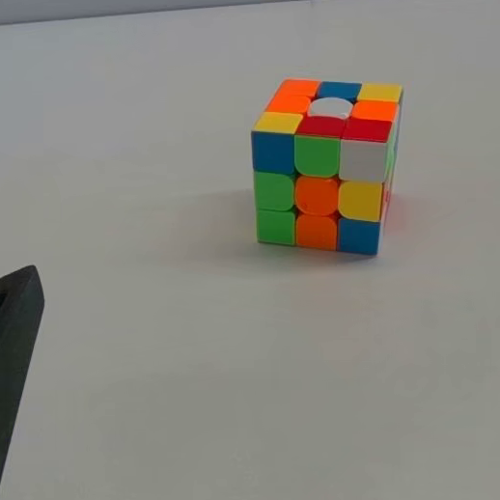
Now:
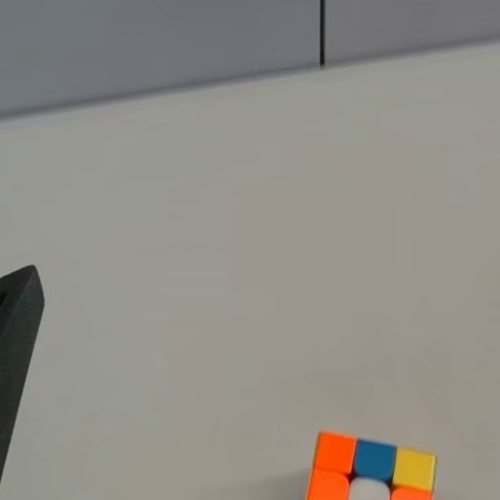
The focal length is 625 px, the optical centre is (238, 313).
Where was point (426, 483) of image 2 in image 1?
[393, 95]
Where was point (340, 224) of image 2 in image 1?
[321, 66]
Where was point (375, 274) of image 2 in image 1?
hidden
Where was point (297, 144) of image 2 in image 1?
[286, 33]
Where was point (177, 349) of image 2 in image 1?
[153, 127]
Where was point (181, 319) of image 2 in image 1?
[161, 113]
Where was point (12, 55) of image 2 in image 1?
out of view
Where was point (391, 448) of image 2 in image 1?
[358, 82]
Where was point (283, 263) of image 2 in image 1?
[265, 84]
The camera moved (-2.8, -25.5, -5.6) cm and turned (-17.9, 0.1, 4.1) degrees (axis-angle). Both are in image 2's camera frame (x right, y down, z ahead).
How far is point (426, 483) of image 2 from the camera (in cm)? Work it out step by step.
In image 1: (393, 95)
Lens distortion: small
Corrected for the turn = (393, 95) rotated by (17.9, -0.1, -4.1) degrees = (394, -174)
Shift in y = -174 - 483 = -657 px
Pixels from centre = -174 - 313 = -487 px
Depth = (focal length * move down - pixels from centre * move ahead) / shift = (625 * (-25.5) - (-487) * (-5.6)) / (-657) = (-15937.5 - 2727.2) / (-657) = -18664.7 / (-657) = 28.4 cm
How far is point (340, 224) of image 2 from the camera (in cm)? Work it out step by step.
In image 1: (321, 66)
Lens distortion: small
Corrected for the turn = (321, 66) rotated by (17.9, -0.1, -4.1) degrees = (307, -208)
Shift in y = -208 - 224 = -432 px
Pixels from centre = -208 - 313 = -521 px
Depth = (focal length * move down - pixels from centre * move ahead) / shift = (625 * (-25.5) - (-521) * (-5.6)) / (-432) = (-15937.5 - 2917.6) / (-432) = -18855.1 / (-432) = 43.6 cm
